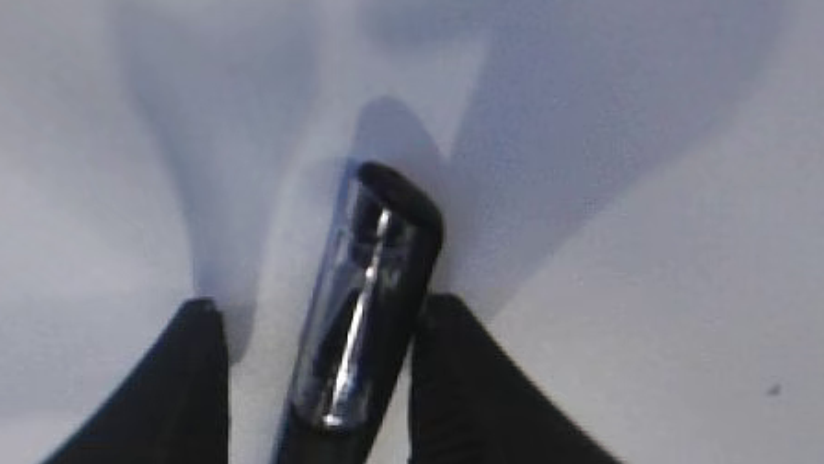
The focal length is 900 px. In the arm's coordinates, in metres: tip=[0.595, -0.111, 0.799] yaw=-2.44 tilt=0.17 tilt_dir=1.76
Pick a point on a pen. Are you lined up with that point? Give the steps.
Pen: pixel (389, 229)
Where the gripper would land: (312, 324)
Gap right in the picture ≈ 0.010 m
Gap up in the picture ≈ 0.019 m
Picture right, in the arm's axes = (cos(yaw), sin(yaw)) = (cos(-2.44), sin(-2.44)) = (-0.764, -0.645)
Picture up, in the arm's axes = (-sin(yaw), cos(yaw)) = (0.645, -0.764)
Move = gap right * picture right + gap up * picture up = 0.010 * (-0.764, -0.645) + 0.019 * (0.645, -0.764) = (0.005, -0.021) m
New position = tip + move = (0.595, -0.111) + (0.005, -0.021) = (0.600, -0.132) m
Length of the move = sqrt(0.005^2 + (-0.021)^2) = 0.022 m
Lined up (within 0.02 m)? 0.022 >= 0.02, so no
